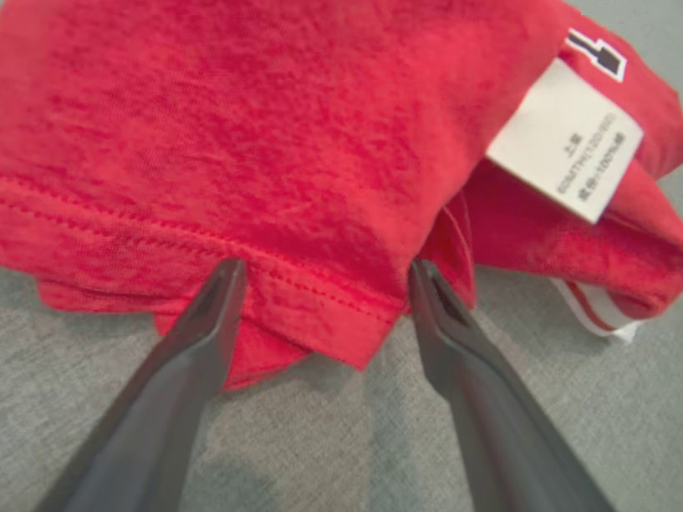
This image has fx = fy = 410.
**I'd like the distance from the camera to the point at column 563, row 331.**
~6.1 in.

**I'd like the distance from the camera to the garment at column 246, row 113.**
~3.5 in.

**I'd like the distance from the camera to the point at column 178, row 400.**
~2.7 in.

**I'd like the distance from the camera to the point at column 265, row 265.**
~3.9 in.

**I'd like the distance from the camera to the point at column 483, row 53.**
~3.6 in.

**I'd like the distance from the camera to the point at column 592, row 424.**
~5.7 in.

